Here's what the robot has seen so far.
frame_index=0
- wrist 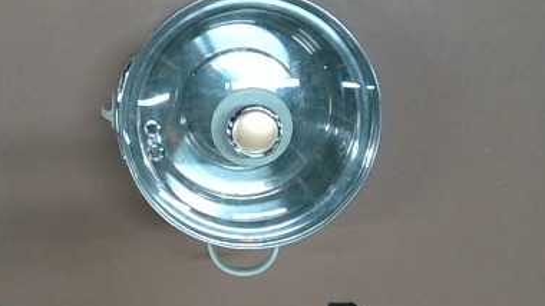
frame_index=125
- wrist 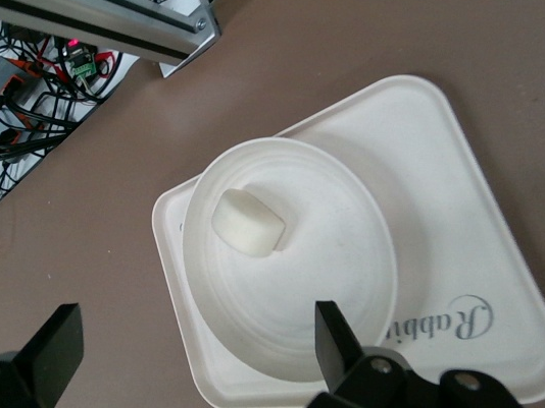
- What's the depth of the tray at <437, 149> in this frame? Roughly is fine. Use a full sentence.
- In this image, the depth of the tray at <437, 149> is roughly 27 centimetres.
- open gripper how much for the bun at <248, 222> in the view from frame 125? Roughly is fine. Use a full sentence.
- The true width of the bun at <248, 222> in the view from frame 125 is 6 centimetres.
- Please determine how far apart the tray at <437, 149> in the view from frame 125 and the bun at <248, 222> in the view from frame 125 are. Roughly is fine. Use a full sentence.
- Taking depth into account, the tray at <437, 149> in the view from frame 125 and the bun at <248, 222> in the view from frame 125 are 15 centimetres apart.
